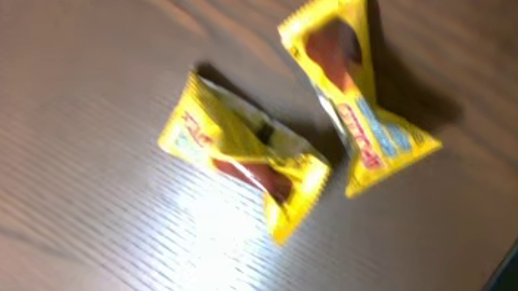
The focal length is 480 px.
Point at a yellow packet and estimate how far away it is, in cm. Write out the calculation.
Pixel: (325, 33)
Opposite edges: (313, 0), (394, 171)
Span in the image = √((394 − 313)² + (171 − 0)²) = 189 px
Actual span ≈ 10.6 cm
Depth = focal length × actual span ÷ span in the image = 480 × 10.6 ÷ 189 = 26.9 cm
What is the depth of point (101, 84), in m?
0.30
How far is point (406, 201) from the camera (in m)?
0.29
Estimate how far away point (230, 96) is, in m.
0.29
